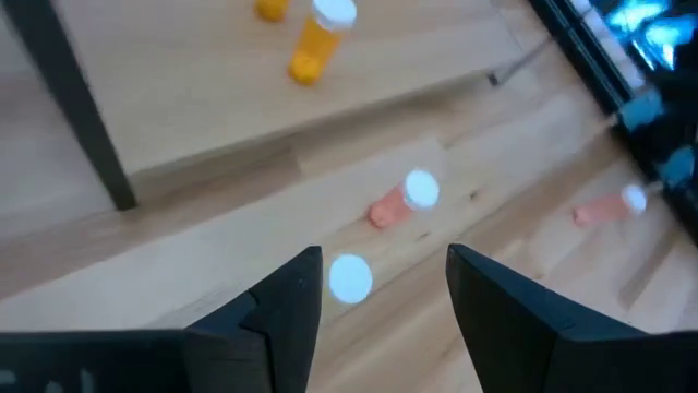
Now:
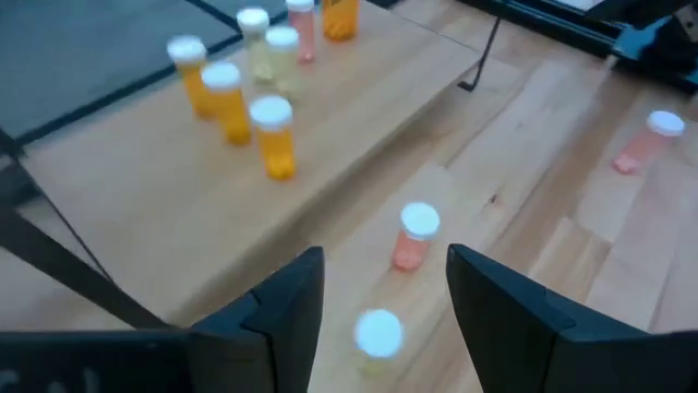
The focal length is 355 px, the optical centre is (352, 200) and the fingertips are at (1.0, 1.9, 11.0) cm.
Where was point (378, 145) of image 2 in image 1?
[406, 95]
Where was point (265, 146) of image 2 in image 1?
[302, 38]
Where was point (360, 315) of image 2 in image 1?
[334, 258]
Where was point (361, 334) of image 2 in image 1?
[332, 276]
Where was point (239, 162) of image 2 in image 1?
[262, 40]
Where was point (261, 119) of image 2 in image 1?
[321, 10]
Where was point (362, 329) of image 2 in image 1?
[334, 271]
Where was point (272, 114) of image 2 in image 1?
[334, 10]
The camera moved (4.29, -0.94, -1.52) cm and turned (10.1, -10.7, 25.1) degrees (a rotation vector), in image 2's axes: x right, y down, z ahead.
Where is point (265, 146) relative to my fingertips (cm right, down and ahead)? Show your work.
Same point in image 1: (302, 38)
Lens distortion: small
Without the rotation = (302, 38) rotated by (-10.1, 10.7, -25.1) degrees = (322, 129)
Disparity in x = 322 - 265 = 57 px
Pixels from centre = 322 - 352 = -30 px
Depth = (focal length * move right - pixels from centre * move ahead) / disparity = (355 * 4.29 - (-30) * (-1.52)) / 57 = (1522.95 - 45.6) / 57 = 1477.35 / 57 = 25.9 cm
Right of the camera = (x - centre x) * depth / focal length = (265 - 352) * 25.9 / 355 = -6.3 cm
Down from the camera = (y - centre y) * depth / focal length = (146 - 200) * 25.9 / 355 = -3.9 cm
From the fingertips = (right, down, depth) - fingertips = (-6.3, -3.9, 25.9) - (1.0, 1.9, 11.0) = (-7.3, -5.8, 14.9) cm
Between the fingers? no
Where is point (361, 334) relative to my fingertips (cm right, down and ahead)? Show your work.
Same point in image 1: (332, 276)
Lens distortion: small
Without the rotation = (332, 276) rotated by (-10.1, 10.7, -25.1) degrees = (448, 331)
Disparity in x = 448 - 361 = 87 px
Pixels from centre = 448 - 352 = 96 px
Depth = (focal length * move right - pixels from centre * move ahead) / disparity = (355 * 4.29 - 96 * (-1.52)) / 87 = (1522.95 - (-145.92)) / 87 = 1668.87 / 87 = 19.2 cm
Right of the camera = (x - centre x) * depth / focal length = (361 - 352) * 19.2 / 355 = 0.5 cm
Down from the camera = (y - centre y) * depth / focal length = (334 - 200) * 19.2 / 355 = 7.2 cm
From the fingertips = (right, down, depth) - fingertips = (0.5, 7.2, 19.2) - (1.0, 1.9, 11.0) = (-0.5, 5.3, 8.2) cm
Between the fingers? no
